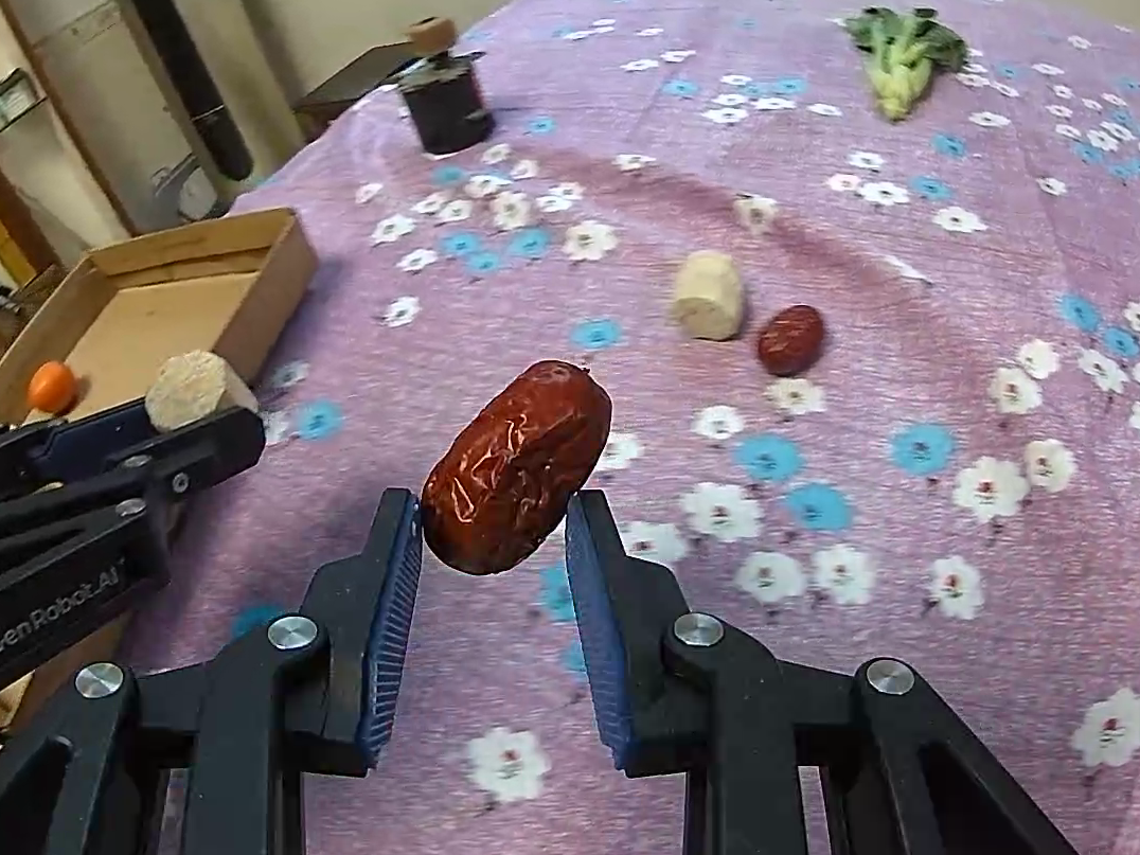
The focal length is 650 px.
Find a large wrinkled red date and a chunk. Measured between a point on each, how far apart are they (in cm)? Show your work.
Large wrinkled red date: at (517, 464), depth: about 11.8 cm
Chunk: at (197, 388), depth: about 18.6 cm
Offset in the image plane: about 9.5 cm
Depth offset = 18.6 - 11.8 = 6.8 cm
Total distance = sqrt(offset in the image plane^2 + depth offset^2) = sqrt(9.5^2 + 6.8^2) = 11.7 cm
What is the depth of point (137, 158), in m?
1.941
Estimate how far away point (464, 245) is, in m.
0.358
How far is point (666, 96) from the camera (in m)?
0.416
